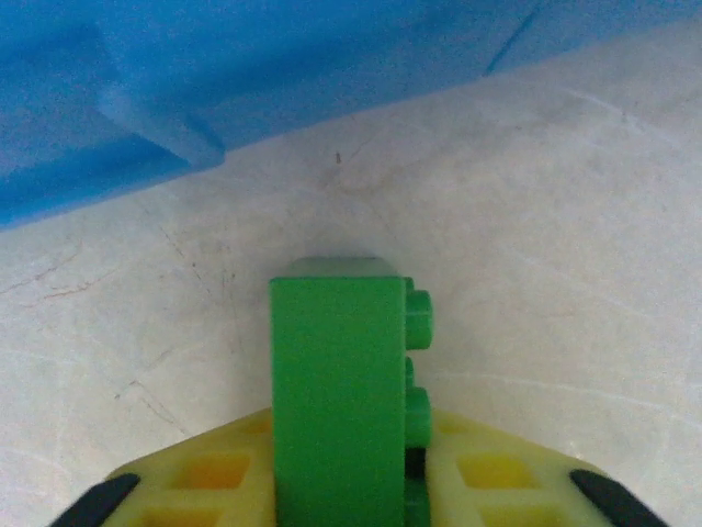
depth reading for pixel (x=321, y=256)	90 millimetres.
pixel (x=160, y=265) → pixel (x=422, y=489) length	68 millimetres.
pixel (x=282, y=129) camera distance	80 millimetres.
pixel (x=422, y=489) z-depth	72 millimetres.
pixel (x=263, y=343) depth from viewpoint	93 millimetres.
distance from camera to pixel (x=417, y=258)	90 millimetres.
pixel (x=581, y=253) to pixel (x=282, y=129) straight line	66 millimetres.
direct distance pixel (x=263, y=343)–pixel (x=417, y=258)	37 millimetres.
